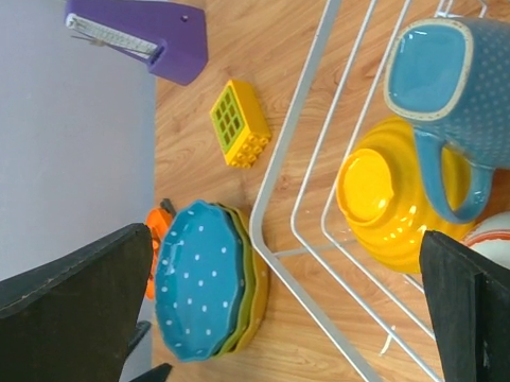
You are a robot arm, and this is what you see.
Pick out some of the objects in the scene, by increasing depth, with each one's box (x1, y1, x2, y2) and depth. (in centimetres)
- yellow cup: [336, 117, 473, 273]; 31.2 cm
- yellow plate: [214, 204, 268, 357]; 51.6 cm
- yellow toy block: [210, 80, 271, 168]; 55.5 cm
- blue plate: [155, 201, 245, 362]; 57.7 cm

